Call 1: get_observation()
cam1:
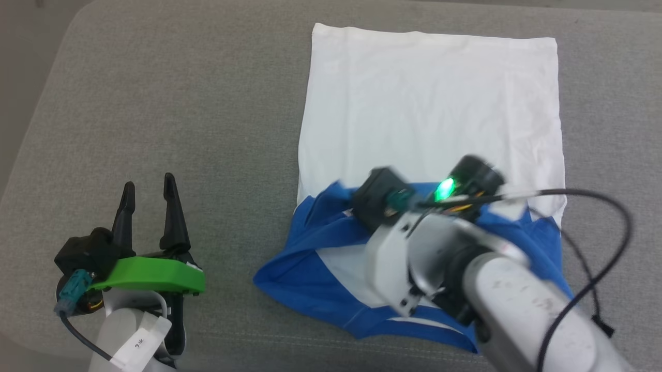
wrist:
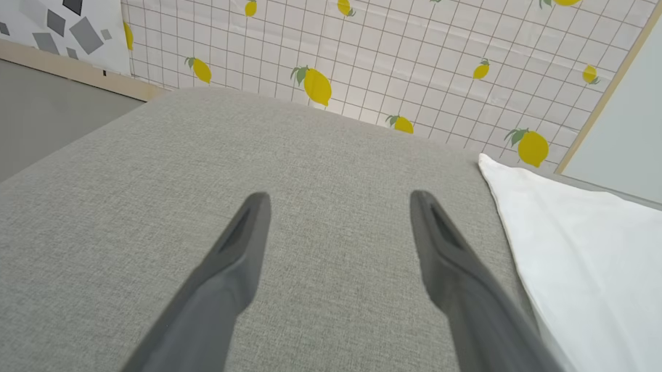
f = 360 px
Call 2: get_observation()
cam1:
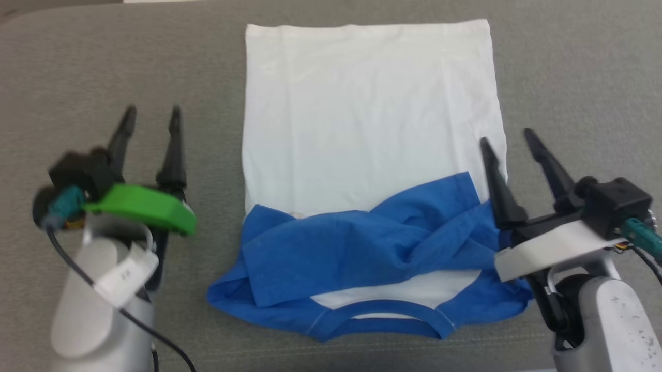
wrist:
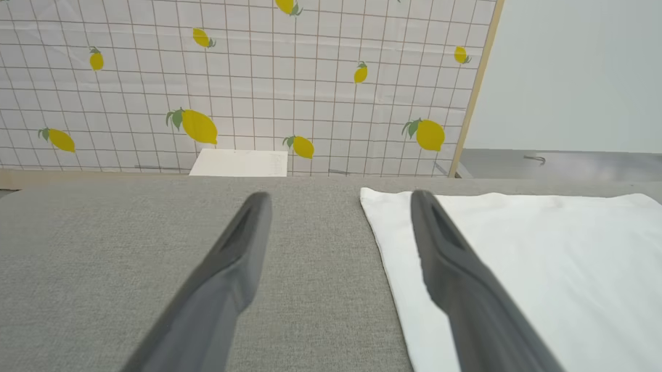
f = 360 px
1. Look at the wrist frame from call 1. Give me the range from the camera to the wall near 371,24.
823 millimetres
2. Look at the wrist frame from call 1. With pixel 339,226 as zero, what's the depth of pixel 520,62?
532 millimetres
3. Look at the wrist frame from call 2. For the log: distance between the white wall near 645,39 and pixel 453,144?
636 millimetres
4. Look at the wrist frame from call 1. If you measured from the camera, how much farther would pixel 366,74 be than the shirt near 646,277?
602 millimetres
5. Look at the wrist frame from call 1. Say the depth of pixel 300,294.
217 millimetres
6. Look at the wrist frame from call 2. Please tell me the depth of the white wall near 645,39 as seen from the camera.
952 millimetres
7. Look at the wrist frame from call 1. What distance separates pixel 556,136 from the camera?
871 millimetres
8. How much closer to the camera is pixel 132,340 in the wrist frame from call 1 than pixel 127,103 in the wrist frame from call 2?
618 millimetres
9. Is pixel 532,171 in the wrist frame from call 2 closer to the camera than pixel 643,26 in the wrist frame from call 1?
No
